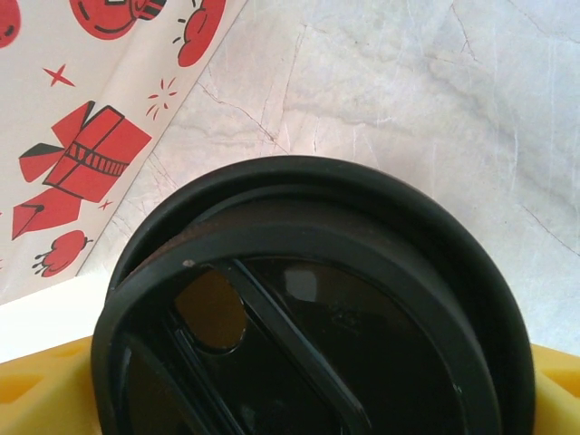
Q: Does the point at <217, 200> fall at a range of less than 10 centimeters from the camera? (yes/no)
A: Yes
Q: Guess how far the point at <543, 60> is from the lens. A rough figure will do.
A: 15 centimeters
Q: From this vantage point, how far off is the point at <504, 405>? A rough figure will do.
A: 7 centimeters
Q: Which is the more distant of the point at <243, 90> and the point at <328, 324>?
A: The point at <243, 90>
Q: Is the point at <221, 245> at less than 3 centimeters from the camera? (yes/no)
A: No
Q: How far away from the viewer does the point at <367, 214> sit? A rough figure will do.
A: 7 centimeters
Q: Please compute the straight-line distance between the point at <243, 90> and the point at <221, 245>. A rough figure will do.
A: 15 centimeters
